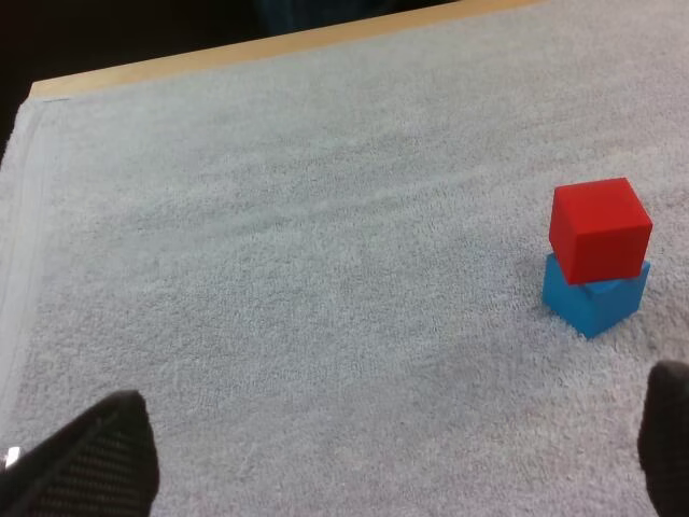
Looking at the picture, what's the actual width of the red cube at (601, 225)? Reply in plain English. Answer: Close to 55mm.
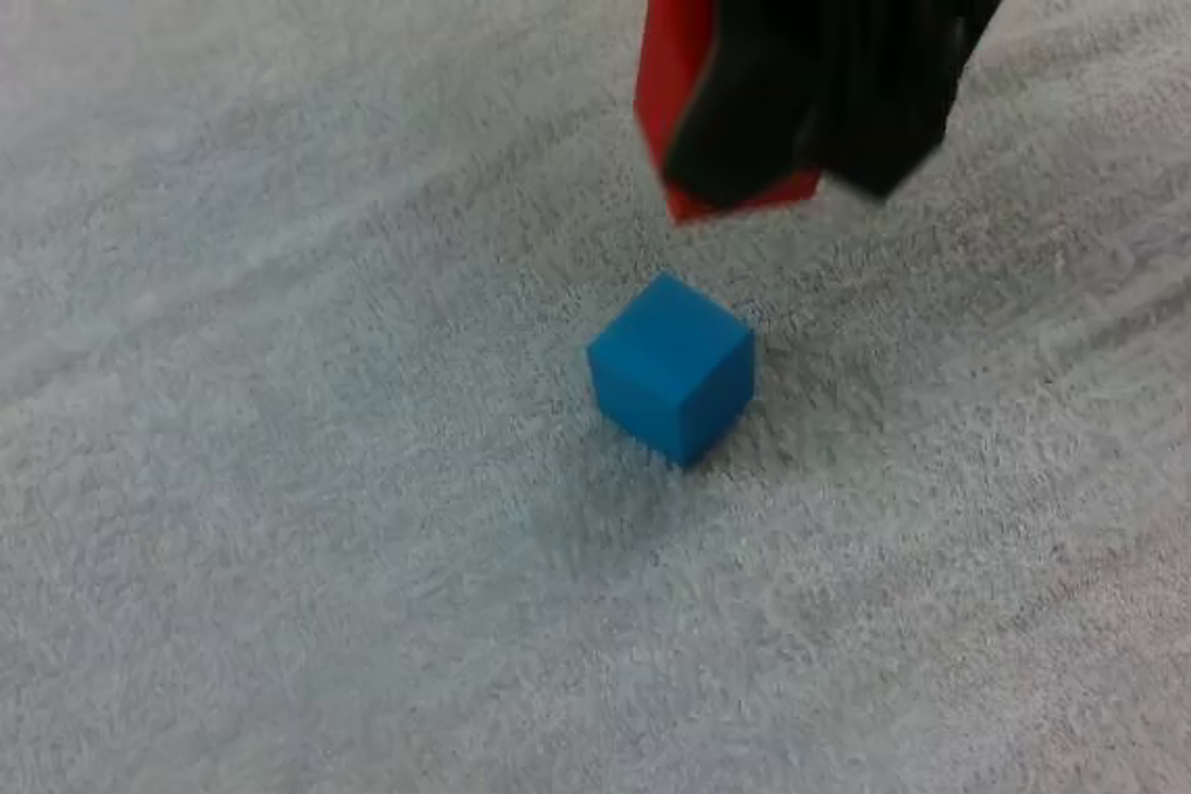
Looking at the picture, what's the actual width of the blue cube? Reply in plain English. Answer: Close to 47mm.
